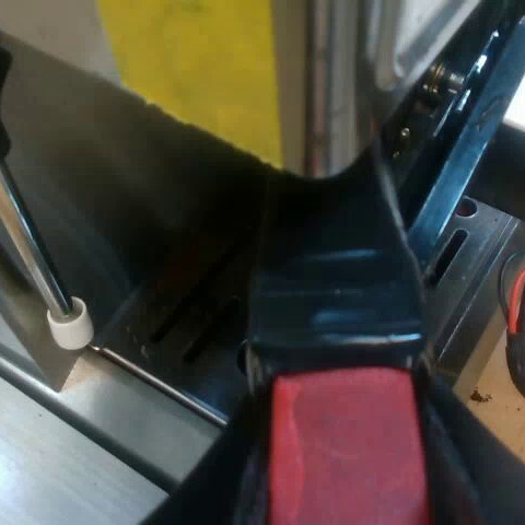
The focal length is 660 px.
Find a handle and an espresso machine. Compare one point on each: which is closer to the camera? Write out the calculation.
Handle: pixel (337, 438), depth ≈ 8.9 cm
Espresso machine: pixel (118, 208), depth ≈ 22.9 cm
Comparison: 8.9 < 22.9
Closer: handle
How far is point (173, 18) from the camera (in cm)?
7.3
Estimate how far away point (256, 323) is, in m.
0.10
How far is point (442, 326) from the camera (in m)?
0.26
